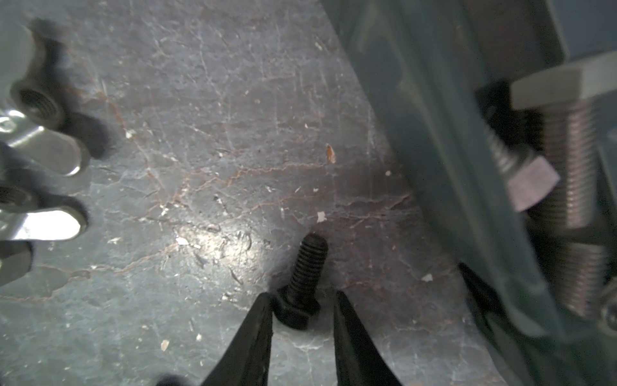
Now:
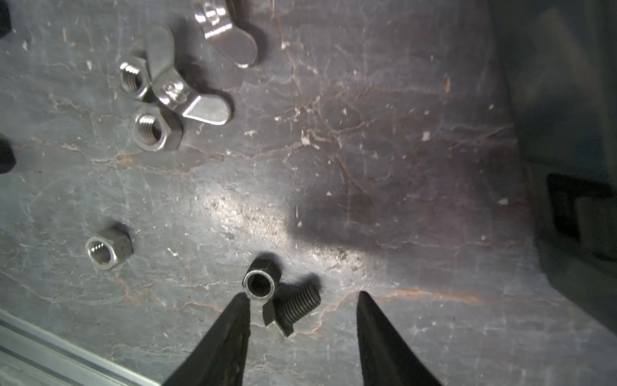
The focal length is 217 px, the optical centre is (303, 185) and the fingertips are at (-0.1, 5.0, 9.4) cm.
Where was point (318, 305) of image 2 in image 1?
out of view
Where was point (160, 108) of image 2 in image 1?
out of view
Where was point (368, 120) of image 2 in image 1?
[249, 207]
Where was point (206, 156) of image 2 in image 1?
[67, 275]
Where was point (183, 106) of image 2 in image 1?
[8, 232]
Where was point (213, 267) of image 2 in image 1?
out of view
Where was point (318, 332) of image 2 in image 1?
out of view
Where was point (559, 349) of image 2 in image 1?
out of view
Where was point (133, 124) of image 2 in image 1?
out of view
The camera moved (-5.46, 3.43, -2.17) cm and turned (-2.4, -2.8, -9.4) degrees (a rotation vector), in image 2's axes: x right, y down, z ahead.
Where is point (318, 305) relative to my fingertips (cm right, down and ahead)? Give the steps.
Match in image 1: out of view, so can't triangulate
Depth ≈ 14.3 cm
Right of the camera ≈ 1.0 cm
Down from the camera ≈ 7.5 cm
Offset = (right, down, depth) - fingertips = (1.0, 7.5, 14.3) - (-0.1, 5.0, 9.4) = (1.1, 2.5, 4.9) cm
Between the fingers? no
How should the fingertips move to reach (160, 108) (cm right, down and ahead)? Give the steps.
Match in image 1: out of view, so can't triangulate
Depth ≈ 12.2 cm
Right of the camera ≈ -8.1 cm
Down from the camera ≈ -4.1 cm
Offset = (right, down, depth) - fingertips = (-8.1, -4.1, 12.2) - (-0.1, 5.0, 9.4) = (-8.0, -9.1, 2.8) cm
Between the fingers? no
